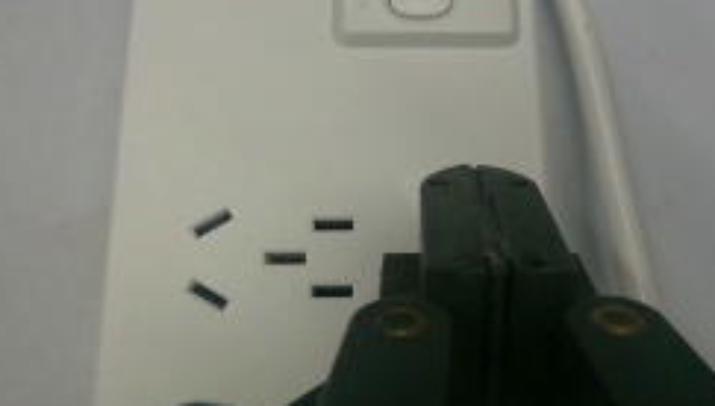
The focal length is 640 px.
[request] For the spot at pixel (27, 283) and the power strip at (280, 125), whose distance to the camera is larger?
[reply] the spot at pixel (27, 283)
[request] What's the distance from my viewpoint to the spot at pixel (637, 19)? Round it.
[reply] ~15 centimetres
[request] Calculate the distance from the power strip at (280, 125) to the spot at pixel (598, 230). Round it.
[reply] ~8 centimetres
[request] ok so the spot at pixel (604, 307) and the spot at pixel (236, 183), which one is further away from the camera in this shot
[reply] the spot at pixel (236, 183)
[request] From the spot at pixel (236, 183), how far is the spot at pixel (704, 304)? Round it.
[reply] ~11 centimetres
